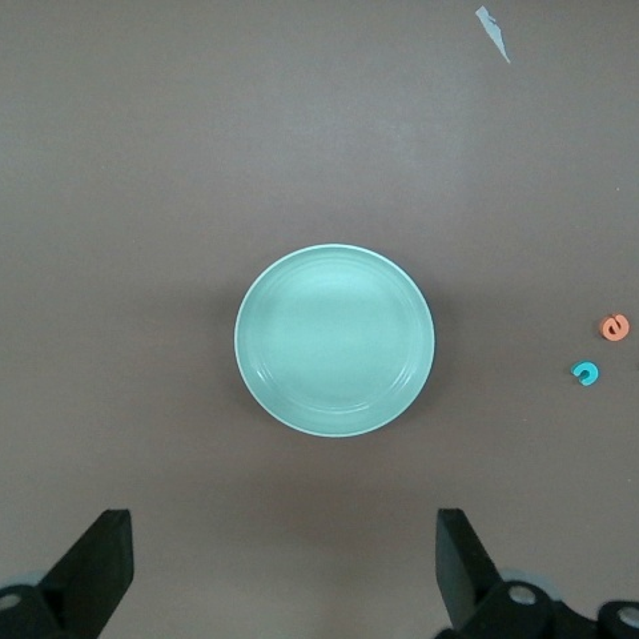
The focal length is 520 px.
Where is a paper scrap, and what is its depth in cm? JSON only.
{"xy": [490, 23], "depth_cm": 46.0}
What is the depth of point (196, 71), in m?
0.485
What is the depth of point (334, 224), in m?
0.509
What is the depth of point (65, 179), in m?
0.515
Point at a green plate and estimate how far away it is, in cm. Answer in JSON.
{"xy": [333, 332], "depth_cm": 52.9}
